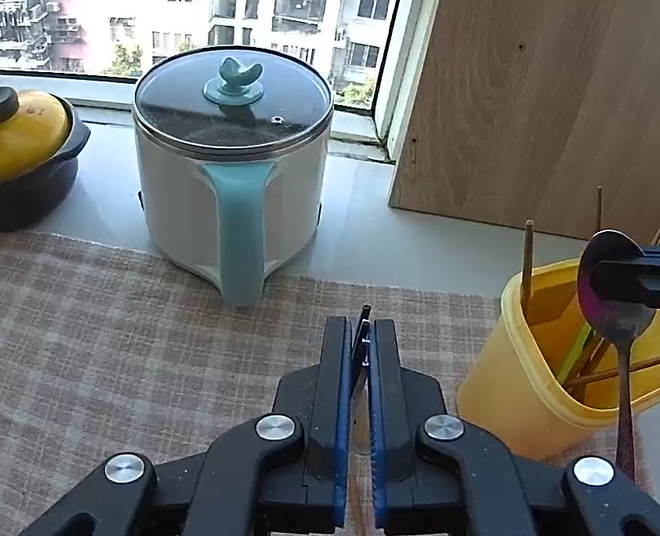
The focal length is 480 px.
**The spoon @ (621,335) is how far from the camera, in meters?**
0.172 m

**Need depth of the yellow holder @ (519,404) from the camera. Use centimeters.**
28.0 cm

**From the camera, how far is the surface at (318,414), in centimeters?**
8.6 cm

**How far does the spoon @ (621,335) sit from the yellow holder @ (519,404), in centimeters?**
12.2 cm

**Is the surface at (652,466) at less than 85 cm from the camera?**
Yes

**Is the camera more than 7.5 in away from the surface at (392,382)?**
No

